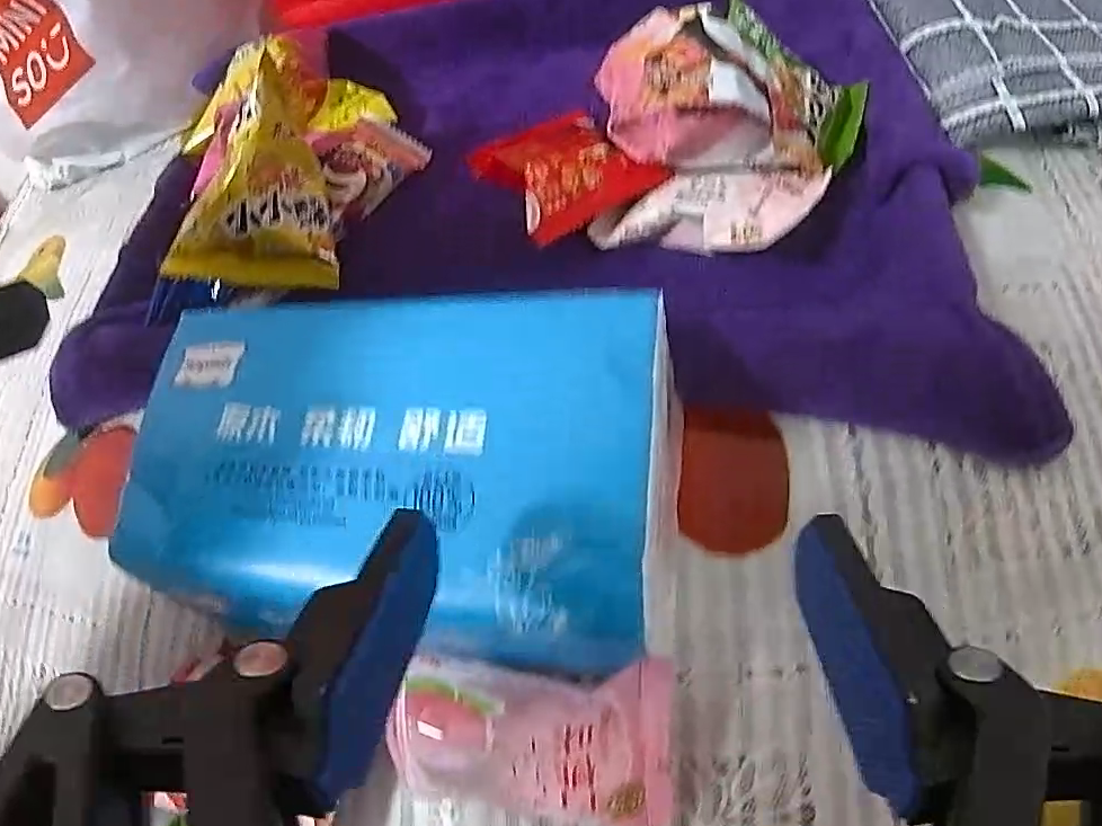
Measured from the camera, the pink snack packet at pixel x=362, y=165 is 27 cm away.
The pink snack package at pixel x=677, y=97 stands 7 cm high.
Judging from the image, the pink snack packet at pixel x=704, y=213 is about 7 cm long.
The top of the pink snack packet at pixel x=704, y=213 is 3 cm above the work surface.
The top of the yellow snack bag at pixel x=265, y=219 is 8 cm above the work surface.
